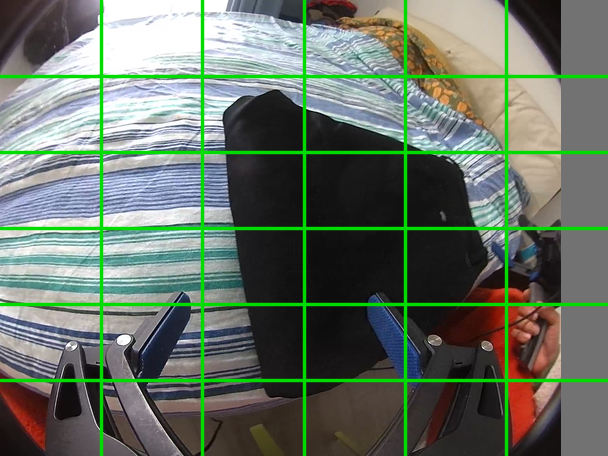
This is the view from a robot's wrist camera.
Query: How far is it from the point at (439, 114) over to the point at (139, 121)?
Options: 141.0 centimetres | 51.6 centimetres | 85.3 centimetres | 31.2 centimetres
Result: 85.3 centimetres
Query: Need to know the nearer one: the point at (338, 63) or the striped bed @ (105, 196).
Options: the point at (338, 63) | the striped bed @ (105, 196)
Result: the striped bed @ (105, 196)
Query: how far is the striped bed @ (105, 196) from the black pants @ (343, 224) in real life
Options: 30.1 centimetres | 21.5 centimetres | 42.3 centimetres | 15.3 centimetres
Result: 21.5 centimetres
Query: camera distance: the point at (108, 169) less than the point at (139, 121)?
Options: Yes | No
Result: Yes
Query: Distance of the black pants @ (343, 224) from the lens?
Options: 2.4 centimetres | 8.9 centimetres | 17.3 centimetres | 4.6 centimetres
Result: 17.3 centimetres
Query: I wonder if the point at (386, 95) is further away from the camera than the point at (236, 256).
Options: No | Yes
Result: Yes
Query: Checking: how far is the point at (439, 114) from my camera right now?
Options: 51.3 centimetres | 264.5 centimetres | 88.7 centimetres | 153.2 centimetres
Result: 51.3 centimetres
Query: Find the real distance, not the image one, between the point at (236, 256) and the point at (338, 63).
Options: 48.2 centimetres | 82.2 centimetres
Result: 82.2 centimetres
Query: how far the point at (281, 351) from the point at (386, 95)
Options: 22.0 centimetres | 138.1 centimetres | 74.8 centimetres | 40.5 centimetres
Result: 74.8 centimetres
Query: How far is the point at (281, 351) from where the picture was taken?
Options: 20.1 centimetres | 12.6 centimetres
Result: 12.6 centimetres
